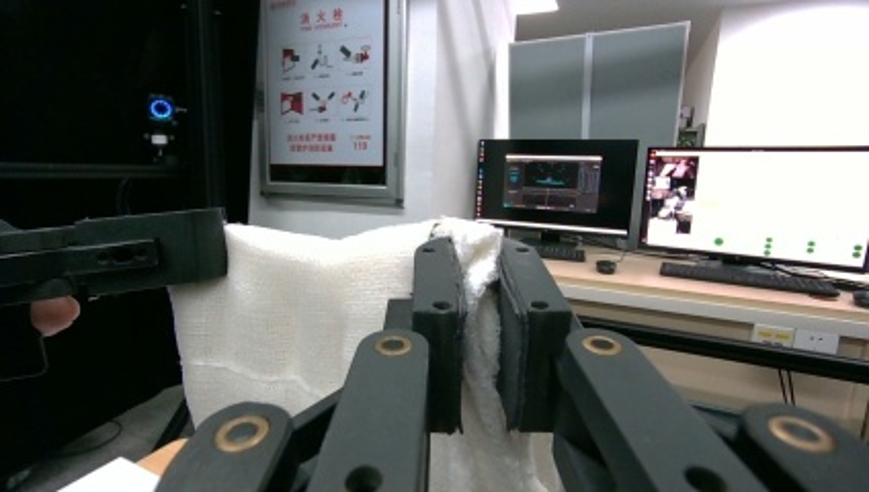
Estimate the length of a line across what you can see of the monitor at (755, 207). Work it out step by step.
Physical span ≈ 35.4 cm
Edge pixels: (753, 261), (758, 148)
Span in the image = √((758 - 753)² + (261 - 148)²) = 113 px
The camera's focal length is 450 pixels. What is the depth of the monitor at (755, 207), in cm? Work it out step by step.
Depth = focal length · physical span / span in the image = 450 · 35.4 / 113 = 141.0 cm
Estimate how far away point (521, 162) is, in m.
1.787
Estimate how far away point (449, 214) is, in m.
1.657
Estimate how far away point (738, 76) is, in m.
3.120
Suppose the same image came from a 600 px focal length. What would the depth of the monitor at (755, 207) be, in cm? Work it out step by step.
Depth = focal length · physical span / span in the image = 600 · 35.4 / 113 = 188.0 cm
